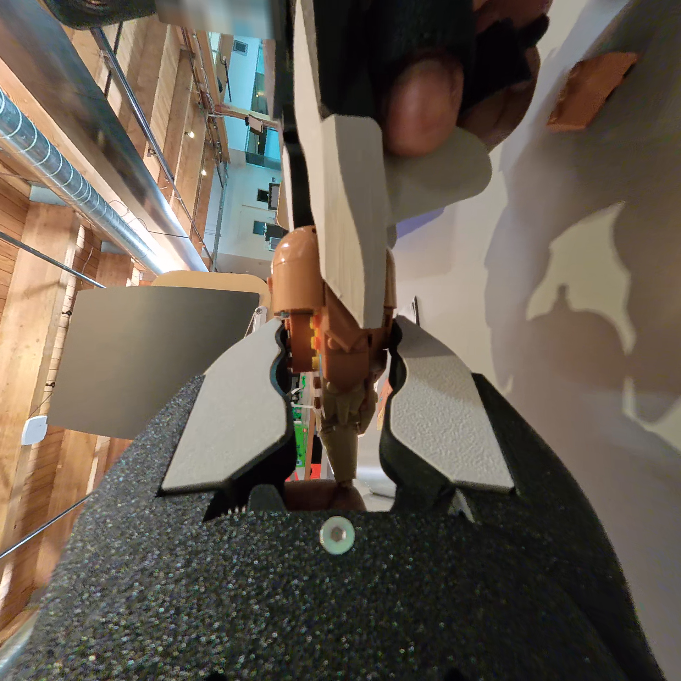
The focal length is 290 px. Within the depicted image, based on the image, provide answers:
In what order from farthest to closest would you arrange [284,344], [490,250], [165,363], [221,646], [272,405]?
1. [165,363]
2. [490,250]
3. [284,344]
4. [272,405]
5. [221,646]

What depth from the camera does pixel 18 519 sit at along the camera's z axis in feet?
10.264

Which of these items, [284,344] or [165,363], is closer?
[284,344]

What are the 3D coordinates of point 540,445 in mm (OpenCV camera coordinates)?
(49, 26, 69)

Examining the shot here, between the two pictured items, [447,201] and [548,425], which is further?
[548,425]

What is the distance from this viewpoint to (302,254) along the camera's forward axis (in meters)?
0.094

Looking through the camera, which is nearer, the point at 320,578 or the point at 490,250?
the point at 320,578

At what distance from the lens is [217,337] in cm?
53.3

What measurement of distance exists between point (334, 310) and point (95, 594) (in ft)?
0.260

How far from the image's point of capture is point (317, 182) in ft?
0.268

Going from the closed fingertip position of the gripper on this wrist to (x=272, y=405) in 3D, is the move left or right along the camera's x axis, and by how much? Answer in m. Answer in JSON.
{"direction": "left", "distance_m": 0.018}

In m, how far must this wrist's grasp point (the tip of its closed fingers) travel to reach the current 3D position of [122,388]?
0.578

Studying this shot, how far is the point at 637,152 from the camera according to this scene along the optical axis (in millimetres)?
112

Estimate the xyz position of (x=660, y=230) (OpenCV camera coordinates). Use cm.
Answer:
(11.5, -4.0, 10.2)

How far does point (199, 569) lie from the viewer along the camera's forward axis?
0.150ft

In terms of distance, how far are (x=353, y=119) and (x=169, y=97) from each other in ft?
22.903

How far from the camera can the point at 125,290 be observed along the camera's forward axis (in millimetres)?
575

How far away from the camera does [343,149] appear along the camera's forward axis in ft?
0.234

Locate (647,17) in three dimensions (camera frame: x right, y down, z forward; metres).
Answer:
(0.121, -0.128, 0.113)

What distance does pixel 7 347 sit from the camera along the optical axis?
2.683 meters

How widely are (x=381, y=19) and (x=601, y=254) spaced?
12.0 cm

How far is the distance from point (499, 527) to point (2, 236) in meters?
3.240

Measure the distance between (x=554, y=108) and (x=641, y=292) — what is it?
0.322ft

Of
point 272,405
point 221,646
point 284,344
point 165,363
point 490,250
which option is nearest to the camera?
point 221,646

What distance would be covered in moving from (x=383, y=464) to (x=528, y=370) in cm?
11.1

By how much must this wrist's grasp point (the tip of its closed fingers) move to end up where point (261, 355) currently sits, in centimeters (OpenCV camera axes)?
(-2.7, 1.5, -4.4)

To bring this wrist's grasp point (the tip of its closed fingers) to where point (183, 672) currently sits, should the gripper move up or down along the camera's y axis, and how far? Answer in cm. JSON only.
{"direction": "down", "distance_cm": 5.2}
